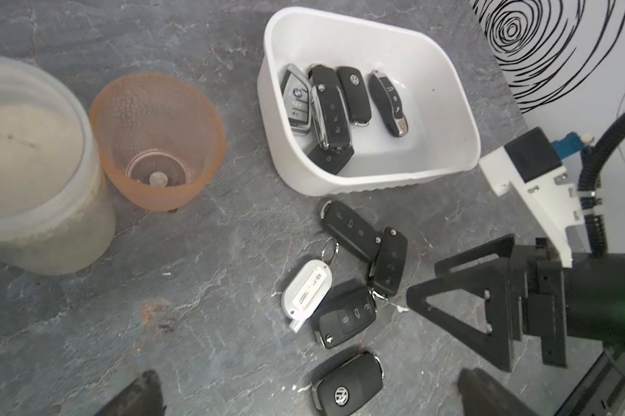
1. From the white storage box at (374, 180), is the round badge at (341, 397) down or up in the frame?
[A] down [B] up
A
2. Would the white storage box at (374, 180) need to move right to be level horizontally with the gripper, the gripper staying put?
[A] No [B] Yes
A
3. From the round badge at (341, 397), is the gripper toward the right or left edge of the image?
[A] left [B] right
A
